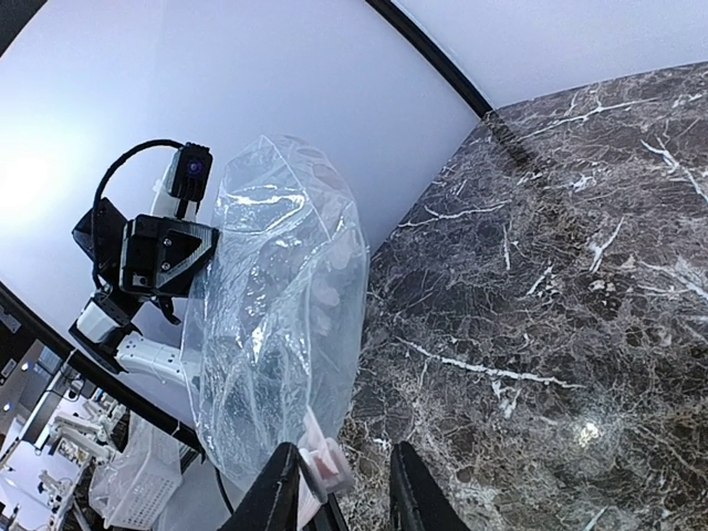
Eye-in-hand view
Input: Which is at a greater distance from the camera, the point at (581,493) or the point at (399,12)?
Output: the point at (399,12)
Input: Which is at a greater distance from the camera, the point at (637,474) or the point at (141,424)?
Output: the point at (141,424)
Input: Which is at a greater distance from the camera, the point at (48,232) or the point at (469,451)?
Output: the point at (48,232)
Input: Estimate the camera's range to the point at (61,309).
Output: 0.632 m
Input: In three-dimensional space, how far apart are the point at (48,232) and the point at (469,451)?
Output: 0.808 m
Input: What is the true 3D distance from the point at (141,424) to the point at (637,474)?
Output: 0.888 m
